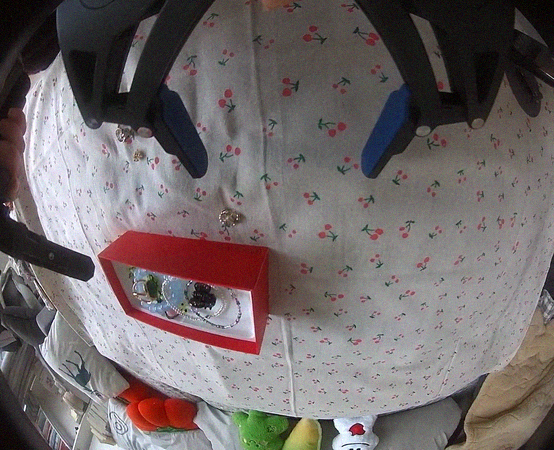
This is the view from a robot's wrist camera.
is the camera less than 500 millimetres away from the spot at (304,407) yes
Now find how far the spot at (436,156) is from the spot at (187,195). 204 millimetres
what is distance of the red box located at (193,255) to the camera 171 millimetres
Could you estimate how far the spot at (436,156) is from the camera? 123 millimetres
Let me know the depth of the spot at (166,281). 171 millimetres
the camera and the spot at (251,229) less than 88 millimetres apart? no
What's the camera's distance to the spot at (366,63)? 101 millimetres
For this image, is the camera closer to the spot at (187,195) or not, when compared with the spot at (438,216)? no
